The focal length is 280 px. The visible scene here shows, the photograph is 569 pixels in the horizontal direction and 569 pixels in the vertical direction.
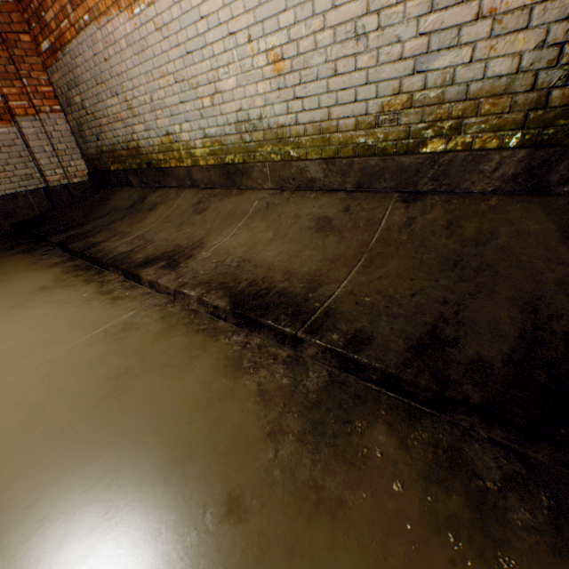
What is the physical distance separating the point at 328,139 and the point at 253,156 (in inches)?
34.6

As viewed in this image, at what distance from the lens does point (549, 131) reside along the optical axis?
156 centimetres

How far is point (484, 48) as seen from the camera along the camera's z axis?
5.15 feet

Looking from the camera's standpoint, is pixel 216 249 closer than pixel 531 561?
No

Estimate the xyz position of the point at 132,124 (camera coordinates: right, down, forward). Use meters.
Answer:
(-2.10, -2.21, 3.91)

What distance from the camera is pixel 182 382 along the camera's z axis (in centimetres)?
134

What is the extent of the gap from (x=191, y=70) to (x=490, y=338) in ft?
11.2

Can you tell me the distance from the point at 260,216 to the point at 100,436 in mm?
1932

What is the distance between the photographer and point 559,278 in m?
1.29

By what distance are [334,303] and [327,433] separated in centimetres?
66

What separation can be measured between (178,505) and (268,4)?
10.1 ft

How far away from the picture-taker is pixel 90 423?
1200 millimetres

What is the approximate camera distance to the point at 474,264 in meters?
1.48

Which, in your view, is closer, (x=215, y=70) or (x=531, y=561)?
(x=531, y=561)

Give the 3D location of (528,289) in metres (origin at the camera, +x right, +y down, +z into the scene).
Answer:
(1.12, 0.02, 1.30)

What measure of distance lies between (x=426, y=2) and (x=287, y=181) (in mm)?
1443

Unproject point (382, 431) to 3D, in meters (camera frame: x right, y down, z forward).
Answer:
(0.35, 0.52, 1.01)

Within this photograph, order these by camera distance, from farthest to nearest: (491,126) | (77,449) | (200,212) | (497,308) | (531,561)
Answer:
(200,212), (491,126), (497,308), (77,449), (531,561)

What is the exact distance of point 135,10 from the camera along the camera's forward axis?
2941 millimetres

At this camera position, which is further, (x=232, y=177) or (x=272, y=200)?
(x=232, y=177)

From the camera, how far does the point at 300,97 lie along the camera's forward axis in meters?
2.32

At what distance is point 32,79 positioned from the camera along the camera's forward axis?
178 inches

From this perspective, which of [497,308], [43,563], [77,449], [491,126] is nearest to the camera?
[43,563]
